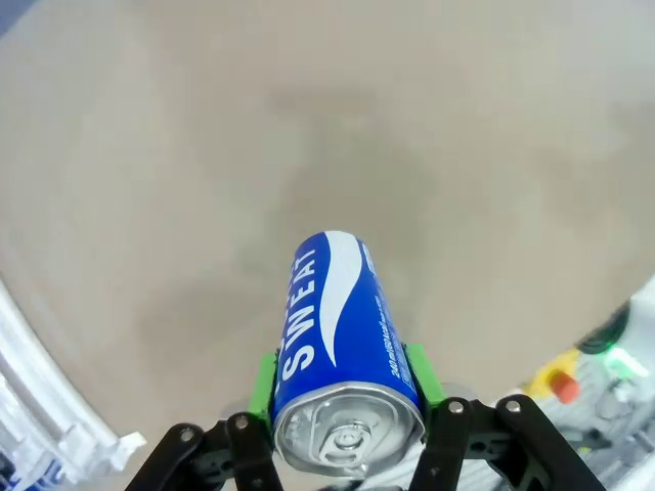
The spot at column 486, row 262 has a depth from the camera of 12.5 in.
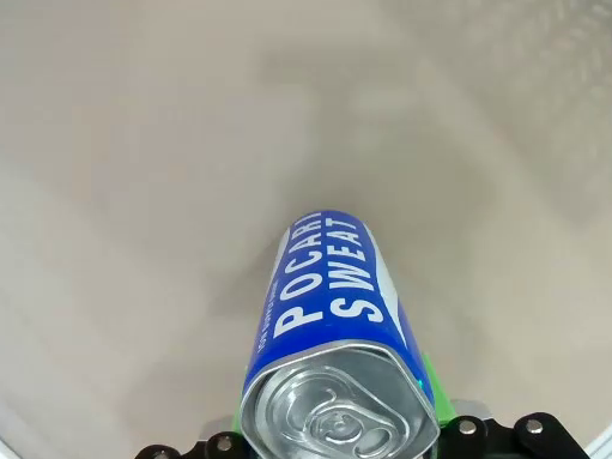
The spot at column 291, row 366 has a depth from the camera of 3.8 in.
